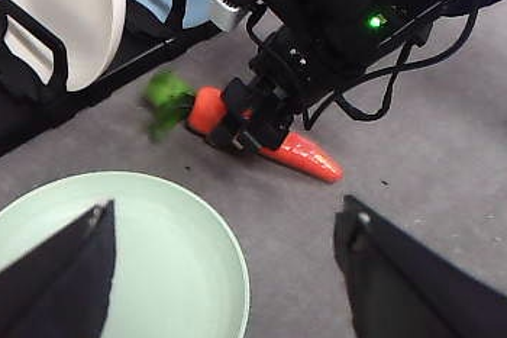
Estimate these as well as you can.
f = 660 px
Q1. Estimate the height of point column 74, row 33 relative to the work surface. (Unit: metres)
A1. approx. 0.064 metres

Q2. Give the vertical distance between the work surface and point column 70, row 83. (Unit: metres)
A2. approx. 0.038 metres

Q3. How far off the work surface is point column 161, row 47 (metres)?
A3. approx. 0.020 metres

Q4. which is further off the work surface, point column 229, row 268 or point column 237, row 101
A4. point column 237, row 101

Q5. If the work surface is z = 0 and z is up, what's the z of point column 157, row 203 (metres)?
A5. approx. 0.021 metres

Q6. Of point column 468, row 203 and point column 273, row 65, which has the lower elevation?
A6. point column 468, row 203

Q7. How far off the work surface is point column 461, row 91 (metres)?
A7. approx. 0.000 metres

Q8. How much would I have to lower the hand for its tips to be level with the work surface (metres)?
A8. approx. 0.322 metres

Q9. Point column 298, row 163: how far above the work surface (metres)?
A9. approx. 0.017 metres

